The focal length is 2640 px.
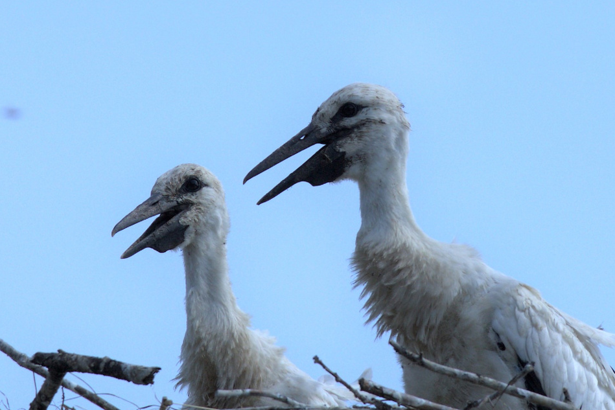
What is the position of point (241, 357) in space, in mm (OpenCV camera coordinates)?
(-285, 656, 11364)

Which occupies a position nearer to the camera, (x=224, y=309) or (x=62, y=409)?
(x=62, y=409)

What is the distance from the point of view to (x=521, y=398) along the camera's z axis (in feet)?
26.7

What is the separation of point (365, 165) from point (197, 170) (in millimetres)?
1138

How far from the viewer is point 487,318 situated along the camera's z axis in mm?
10558

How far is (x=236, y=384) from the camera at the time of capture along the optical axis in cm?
1130

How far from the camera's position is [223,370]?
11.3 metres

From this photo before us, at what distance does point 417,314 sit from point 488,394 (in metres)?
0.96

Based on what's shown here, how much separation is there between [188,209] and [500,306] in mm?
2140

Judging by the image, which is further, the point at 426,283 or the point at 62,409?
the point at 426,283

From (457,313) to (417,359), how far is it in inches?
119

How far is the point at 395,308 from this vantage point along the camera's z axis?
10.9 m

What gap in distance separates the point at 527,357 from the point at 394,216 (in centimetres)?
113

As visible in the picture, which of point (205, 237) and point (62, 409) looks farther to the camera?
point (205, 237)

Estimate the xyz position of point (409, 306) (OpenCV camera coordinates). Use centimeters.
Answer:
(42, 41, 1081)

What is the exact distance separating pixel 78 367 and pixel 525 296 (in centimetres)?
352

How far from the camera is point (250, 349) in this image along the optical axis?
11.4m

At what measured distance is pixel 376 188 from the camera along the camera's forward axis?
11332 mm

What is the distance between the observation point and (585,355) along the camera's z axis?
35.7ft

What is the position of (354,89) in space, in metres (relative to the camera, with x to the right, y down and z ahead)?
(0.21, -0.51, 11.68)

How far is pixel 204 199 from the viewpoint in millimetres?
12220
